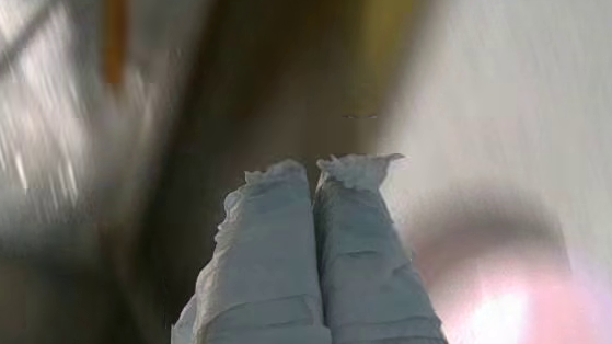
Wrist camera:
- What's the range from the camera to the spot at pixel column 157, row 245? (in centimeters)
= 44.4
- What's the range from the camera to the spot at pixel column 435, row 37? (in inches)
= 11.8
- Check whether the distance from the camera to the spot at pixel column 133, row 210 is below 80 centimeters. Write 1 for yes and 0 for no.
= 1
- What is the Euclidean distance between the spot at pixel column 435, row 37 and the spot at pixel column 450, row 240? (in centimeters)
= 8.6
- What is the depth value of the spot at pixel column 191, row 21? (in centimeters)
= 44.8
